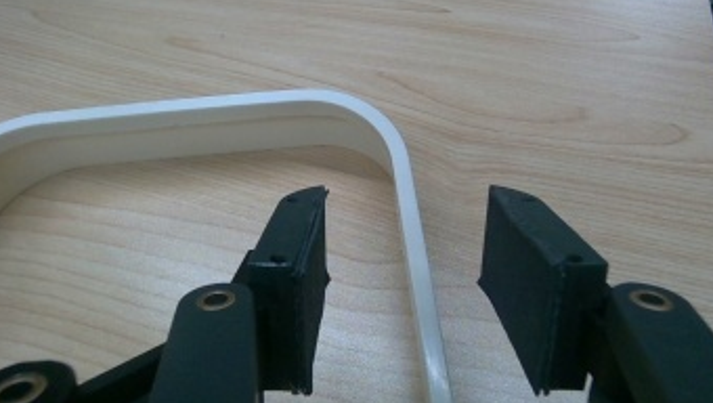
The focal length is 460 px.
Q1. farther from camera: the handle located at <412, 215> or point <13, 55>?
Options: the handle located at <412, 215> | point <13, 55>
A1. point <13, 55>

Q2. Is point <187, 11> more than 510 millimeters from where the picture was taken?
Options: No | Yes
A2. No

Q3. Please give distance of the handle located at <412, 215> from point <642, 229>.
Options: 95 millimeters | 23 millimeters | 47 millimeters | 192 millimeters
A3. 95 millimeters

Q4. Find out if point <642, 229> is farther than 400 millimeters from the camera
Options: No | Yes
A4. No

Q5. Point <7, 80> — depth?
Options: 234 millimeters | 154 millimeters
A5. 234 millimeters

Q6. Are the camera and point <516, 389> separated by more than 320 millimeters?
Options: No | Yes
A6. No

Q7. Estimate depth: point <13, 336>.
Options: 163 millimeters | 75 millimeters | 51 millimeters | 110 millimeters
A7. 163 millimeters

